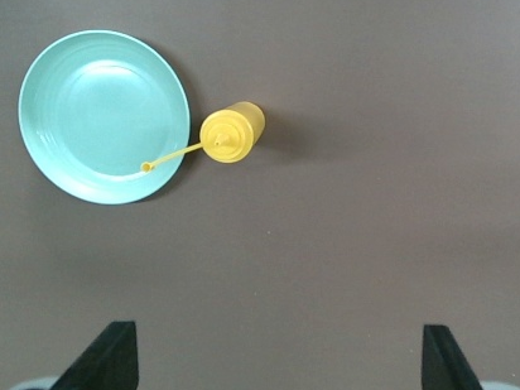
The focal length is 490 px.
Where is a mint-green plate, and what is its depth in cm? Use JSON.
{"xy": [104, 107], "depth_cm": 57.1}
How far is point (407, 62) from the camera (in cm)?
55.8
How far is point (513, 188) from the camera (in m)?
0.582
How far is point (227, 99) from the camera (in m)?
0.571
